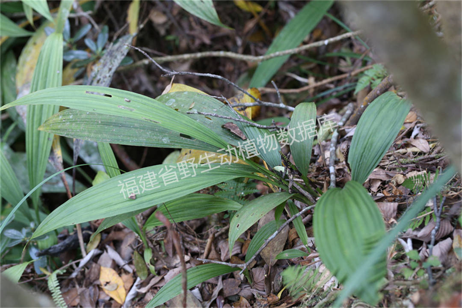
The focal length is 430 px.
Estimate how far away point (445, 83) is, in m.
0.437
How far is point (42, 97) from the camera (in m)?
0.720
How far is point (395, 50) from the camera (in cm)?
43.1
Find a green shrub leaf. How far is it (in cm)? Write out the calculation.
Position in the image: (350, 235)
Opposite edges: (339, 188), (365, 301)
Apparent size = √((365 - 339)² + (301 - 188)²) = 116 px
Real size ≈ 14.0 cm
Depth = focal length · real size / apparent size = 430 · 14.0 / 116 = 51.9 cm
